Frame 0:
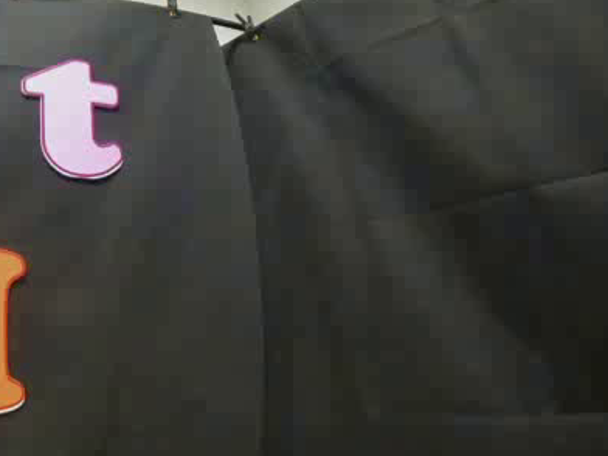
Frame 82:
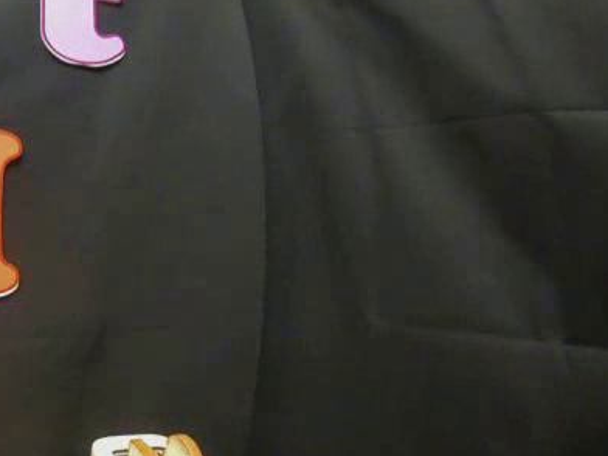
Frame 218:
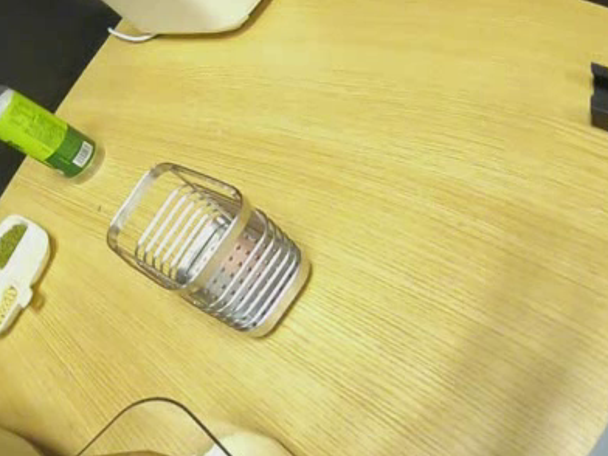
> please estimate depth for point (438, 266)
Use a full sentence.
Relative to the camera, point (438, 266) sits at a depth of 0.34 m.
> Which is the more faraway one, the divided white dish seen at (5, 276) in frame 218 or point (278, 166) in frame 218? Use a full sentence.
Between the divided white dish seen at (5, 276) in frame 218 and point (278, 166) in frame 218, the more distant from the lens is the divided white dish seen at (5, 276) in frame 218.
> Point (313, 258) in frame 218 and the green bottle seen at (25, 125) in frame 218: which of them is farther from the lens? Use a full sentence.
Of point (313, 258) in frame 218 and the green bottle seen at (25, 125) in frame 218, the one farther from the camera is the green bottle seen at (25, 125) in frame 218.
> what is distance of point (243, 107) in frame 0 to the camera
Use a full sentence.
Point (243, 107) in frame 0 sits 1.19 m from the camera.
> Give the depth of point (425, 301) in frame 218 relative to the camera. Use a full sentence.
The range from the camera to point (425, 301) in frame 218 is 0.33 m.
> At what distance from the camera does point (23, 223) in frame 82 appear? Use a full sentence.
Judging by eye, point (23, 223) in frame 82 is 0.70 m from the camera.
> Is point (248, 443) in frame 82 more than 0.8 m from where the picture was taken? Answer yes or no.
Yes.
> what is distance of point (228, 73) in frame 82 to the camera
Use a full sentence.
Point (228, 73) in frame 82 lies at roughly 1.03 m from the camera.
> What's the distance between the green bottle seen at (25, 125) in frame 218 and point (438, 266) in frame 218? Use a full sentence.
The real-world distance between the green bottle seen at (25, 125) in frame 218 and point (438, 266) in frame 218 is approximately 0.45 m.
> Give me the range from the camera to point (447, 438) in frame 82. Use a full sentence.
In camera coordinates, point (447, 438) in frame 82 has a depth of 0.75 m.
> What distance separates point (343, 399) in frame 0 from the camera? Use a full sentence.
The image puts point (343, 399) in frame 0 at a depth of 0.89 m.
